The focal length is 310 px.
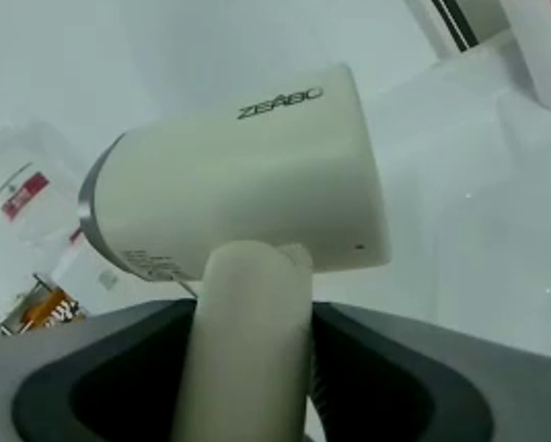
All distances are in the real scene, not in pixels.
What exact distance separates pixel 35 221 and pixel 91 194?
1091mm

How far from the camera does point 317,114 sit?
0.088m

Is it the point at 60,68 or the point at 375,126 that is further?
the point at 60,68

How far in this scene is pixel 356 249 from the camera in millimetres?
100

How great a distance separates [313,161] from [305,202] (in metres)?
0.012

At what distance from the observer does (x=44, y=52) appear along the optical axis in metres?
0.519

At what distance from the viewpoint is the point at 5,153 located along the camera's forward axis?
2.662ft

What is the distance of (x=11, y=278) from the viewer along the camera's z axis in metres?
3.003

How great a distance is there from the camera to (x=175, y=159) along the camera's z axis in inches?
3.75

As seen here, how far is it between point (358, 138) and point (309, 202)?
2.3 centimetres

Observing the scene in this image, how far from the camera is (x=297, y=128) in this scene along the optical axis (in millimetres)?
87

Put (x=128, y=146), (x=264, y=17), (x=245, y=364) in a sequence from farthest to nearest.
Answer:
(x=264, y=17) → (x=128, y=146) → (x=245, y=364)

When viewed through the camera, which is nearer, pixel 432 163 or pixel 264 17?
pixel 432 163

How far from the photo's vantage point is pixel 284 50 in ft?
1.025

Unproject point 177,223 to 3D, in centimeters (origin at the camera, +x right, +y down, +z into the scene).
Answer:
(-3.1, 0.1, 9.6)

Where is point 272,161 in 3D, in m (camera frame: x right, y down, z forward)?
(-0.001, -0.016, 0.085)

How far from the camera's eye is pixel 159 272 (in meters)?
0.109

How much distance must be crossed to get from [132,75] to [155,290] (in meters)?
0.828

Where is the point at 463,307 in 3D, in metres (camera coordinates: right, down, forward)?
(0.110, 0.054, 0.171)

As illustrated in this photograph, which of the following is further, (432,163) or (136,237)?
(432,163)

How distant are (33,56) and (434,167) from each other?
2.789ft

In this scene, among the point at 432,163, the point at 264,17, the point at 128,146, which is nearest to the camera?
the point at 128,146

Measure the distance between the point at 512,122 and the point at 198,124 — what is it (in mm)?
239
